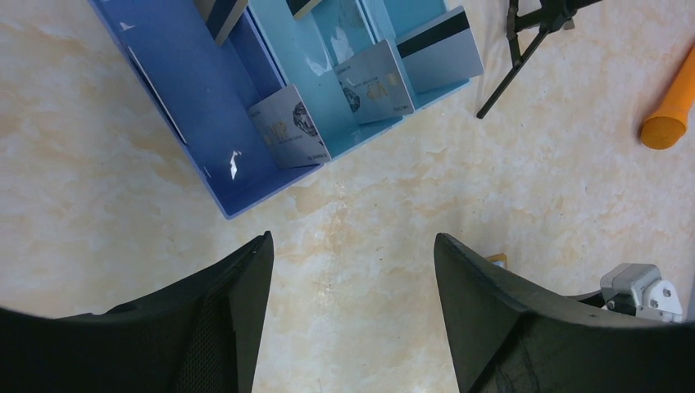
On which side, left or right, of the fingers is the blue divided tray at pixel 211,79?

Confirmed: left.

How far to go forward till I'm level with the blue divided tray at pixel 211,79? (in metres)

About 0.161 metres.

